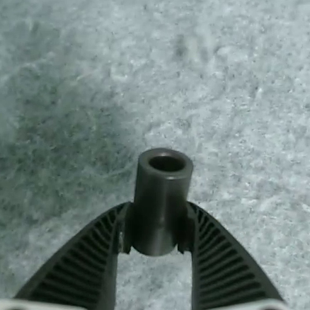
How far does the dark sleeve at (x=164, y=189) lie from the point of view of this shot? 10.8 cm
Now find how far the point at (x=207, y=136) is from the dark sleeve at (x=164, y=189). 7.6 cm
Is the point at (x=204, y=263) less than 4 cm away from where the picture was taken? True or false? false
